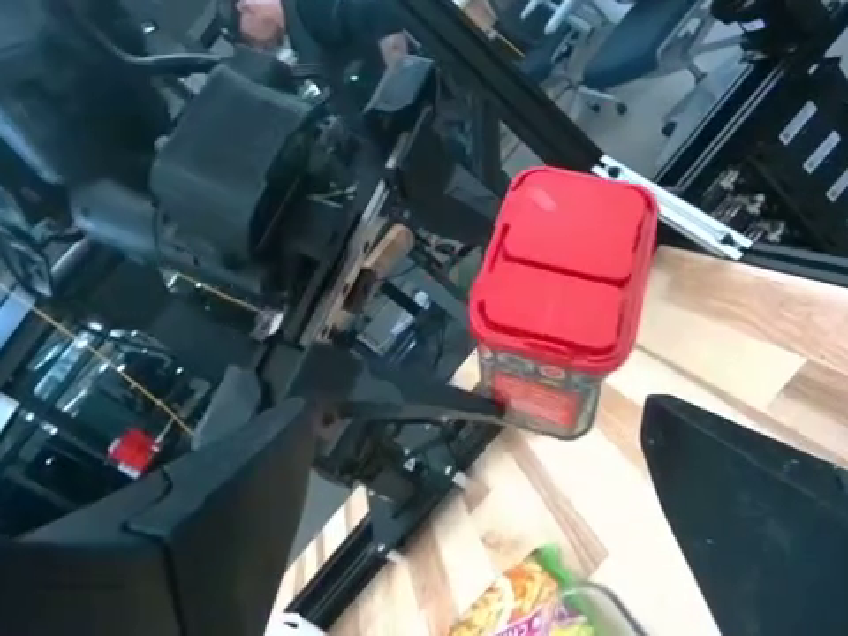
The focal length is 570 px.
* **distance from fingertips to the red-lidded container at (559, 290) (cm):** 7.0
